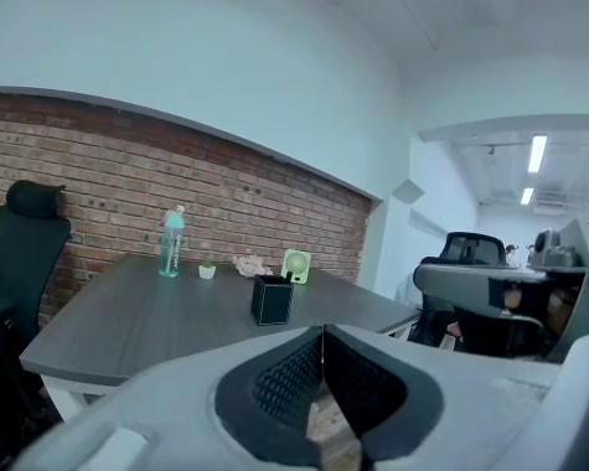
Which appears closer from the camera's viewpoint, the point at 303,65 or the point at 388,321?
the point at 388,321

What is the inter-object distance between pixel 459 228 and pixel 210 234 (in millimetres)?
4265

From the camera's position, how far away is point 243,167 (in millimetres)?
1061

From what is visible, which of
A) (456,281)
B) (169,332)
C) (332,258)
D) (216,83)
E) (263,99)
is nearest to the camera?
(456,281)

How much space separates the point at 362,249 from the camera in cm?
164.7

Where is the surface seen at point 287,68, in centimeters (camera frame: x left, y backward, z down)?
(8.6, -94.8, -103.5)

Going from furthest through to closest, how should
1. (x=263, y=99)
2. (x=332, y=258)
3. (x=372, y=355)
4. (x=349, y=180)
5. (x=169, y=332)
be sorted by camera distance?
(x=332, y=258)
(x=349, y=180)
(x=263, y=99)
(x=169, y=332)
(x=372, y=355)

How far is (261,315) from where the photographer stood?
19.24 inches

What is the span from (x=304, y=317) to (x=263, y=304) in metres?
0.163

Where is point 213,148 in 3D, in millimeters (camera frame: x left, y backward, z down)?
(454, -966, -475)

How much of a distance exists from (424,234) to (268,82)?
2.516m

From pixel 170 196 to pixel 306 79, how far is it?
107.9 centimetres

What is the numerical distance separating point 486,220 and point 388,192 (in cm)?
544.4

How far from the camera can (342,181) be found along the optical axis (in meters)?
1.285

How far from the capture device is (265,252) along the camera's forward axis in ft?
3.911

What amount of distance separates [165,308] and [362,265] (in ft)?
4.982

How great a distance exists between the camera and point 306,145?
1.091 metres

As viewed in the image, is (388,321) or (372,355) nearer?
(372,355)

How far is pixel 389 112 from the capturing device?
4.778 ft

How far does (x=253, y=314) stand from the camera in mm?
531

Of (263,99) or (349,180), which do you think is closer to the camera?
(263,99)

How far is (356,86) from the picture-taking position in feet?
4.012

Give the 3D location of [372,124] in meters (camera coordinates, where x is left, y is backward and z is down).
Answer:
(-0.633, -1.354, -0.952)
